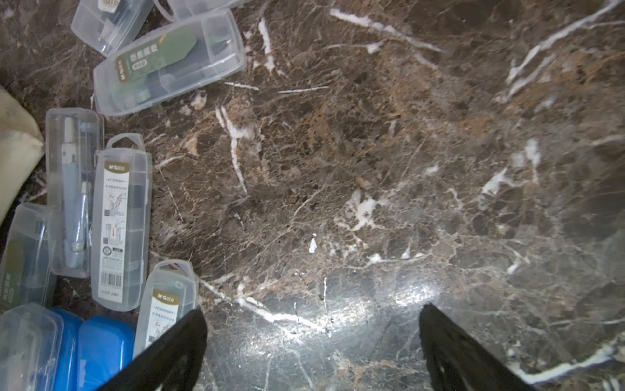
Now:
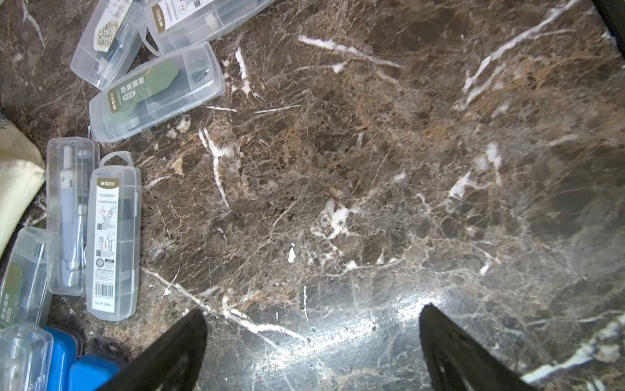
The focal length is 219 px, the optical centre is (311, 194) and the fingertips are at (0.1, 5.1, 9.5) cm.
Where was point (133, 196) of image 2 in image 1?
[144, 183]
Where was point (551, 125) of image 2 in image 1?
[596, 123]
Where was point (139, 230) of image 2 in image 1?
[148, 214]
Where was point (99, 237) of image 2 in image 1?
[106, 223]
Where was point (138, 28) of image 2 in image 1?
out of view
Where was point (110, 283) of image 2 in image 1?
[118, 273]
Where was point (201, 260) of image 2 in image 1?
[216, 247]
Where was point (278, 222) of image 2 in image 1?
[300, 211]
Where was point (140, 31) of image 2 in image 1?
out of view
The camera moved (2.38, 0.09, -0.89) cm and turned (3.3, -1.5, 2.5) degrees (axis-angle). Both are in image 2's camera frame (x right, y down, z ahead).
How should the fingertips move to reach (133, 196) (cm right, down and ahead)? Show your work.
Same point in image 1: (144, 183)
Lens distortion: small
Without the rotation = (144, 183) rotated by (-3.3, 1.5, -2.5) degrees = (153, 203)
Parallax in x = 153 − 133 = 20 px
Pixels from centre = 153 − 311 = -158 px
Depth = (focal length × move right − pixels from centre × move ahead) / parallax = (219 × 2.38 − (-158) × (-0.89)) / 20 = (521.22 − 140.62) / 20 = 380.6 / 20 = 19.0 cm
Right of the camera = (x − centre x) × depth / focal length = (133 − 311) × 19.0 / 219 = -15.4 cm
Down from the camera = (y − centre y) × depth / focal length = (196 − 194) × 19.0 / 219 = 0.2 cm
Offset = (right, down, depth) − fingertips = (-15.4, 0.2, 19.0) − (0.1, 5.1, 9.5) = (-15.5, -4.9, 9.5) cm
If I closed now, would that point be between the fingertips? no
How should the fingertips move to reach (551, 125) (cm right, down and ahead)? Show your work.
Same point in image 1: (596, 123)
Lens distortion: small
Without the rotation = (596, 123) rotated by (-3.3, 1.5, -2.5) degrees = (603, 122)
Parallax in x = 603 − 551 = 52 px
Pixels from centre = 603 − 311 = 292 px
Depth = (focal length × move right − pixels from centre × move ahead) / parallax = (219 × 2.38 − 292 × (-0.89)) / 52 = (521.22 − (-259.88)) / 52 = 781.1 / 52 = 15.0 cm
Right of the camera ≈ 16.5 cm
Down from the camera ≈ -4.4 cm
Offset = (right, down, depth) − fingertips = (16.5, -4.4, 15.0) − (0.1, 5.1, 9.5) = (16.4, -9.5, 5.5) cm
If I closed now, would that point be between the fingertips? no
